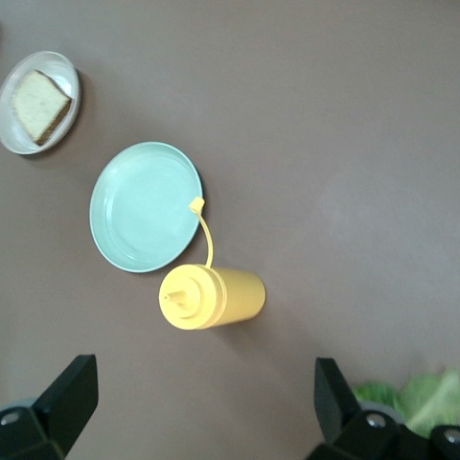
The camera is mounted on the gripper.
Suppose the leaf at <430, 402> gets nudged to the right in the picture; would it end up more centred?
no
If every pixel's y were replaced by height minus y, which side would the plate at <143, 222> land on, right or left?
left
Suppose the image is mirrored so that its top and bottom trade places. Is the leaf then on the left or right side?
right
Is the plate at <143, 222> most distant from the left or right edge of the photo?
right
